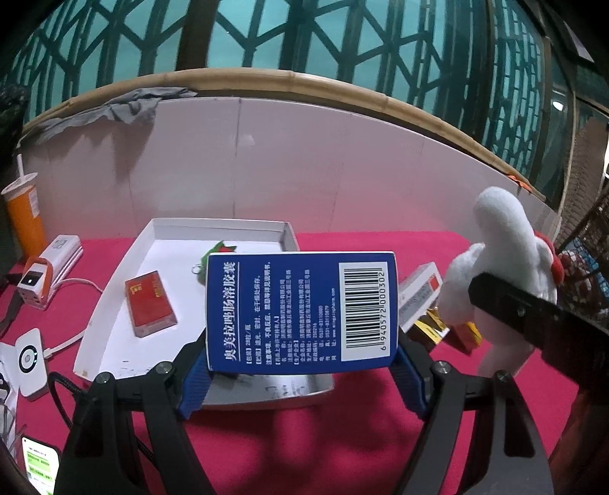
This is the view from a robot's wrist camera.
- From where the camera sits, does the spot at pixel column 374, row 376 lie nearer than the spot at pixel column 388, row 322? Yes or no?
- no
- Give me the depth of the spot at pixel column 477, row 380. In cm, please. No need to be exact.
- Maybe 6 cm.
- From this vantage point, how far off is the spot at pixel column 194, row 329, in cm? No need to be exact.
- Estimated at 24 cm.
